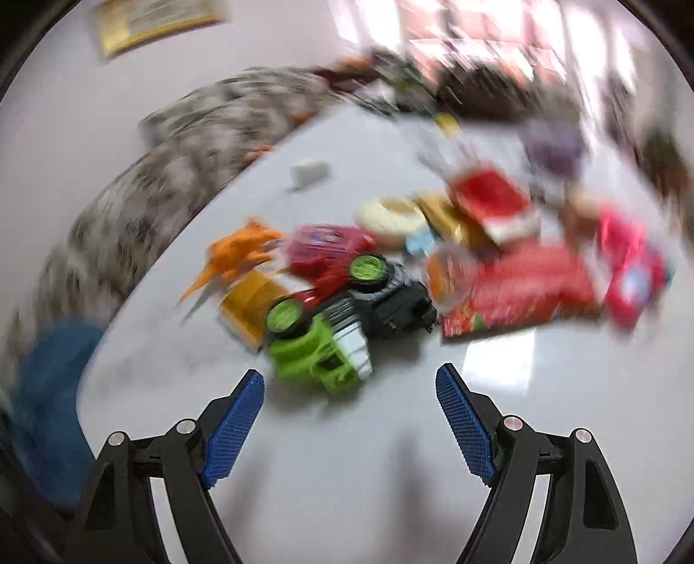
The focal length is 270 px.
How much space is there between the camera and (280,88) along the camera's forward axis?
1.602 m

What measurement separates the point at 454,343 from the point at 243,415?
0.125m

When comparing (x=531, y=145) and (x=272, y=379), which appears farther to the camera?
(x=531, y=145)

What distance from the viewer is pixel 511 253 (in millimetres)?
177

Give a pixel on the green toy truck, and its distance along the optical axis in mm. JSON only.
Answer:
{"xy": [321, 349], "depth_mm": 135}

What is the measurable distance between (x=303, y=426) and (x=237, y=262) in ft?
0.535

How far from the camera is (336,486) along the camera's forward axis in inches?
4.47

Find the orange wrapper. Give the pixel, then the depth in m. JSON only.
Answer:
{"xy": [248, 307], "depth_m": 0.200}

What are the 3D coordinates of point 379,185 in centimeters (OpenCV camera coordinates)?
(3.7, -10.9, 29.0)

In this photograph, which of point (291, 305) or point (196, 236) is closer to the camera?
point (291, 305)

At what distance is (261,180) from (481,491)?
44.6cm

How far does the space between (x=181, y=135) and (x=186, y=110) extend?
213mm

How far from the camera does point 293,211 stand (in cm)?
29.5

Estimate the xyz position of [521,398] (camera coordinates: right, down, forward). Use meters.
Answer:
(0.099, 0.064, 0.120)

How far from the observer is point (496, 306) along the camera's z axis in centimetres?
15.6

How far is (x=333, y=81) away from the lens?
237.1 cm

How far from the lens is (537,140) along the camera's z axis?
10.05 inches

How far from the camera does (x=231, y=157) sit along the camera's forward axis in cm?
136.2

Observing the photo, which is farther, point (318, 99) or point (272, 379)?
point (318, 99)
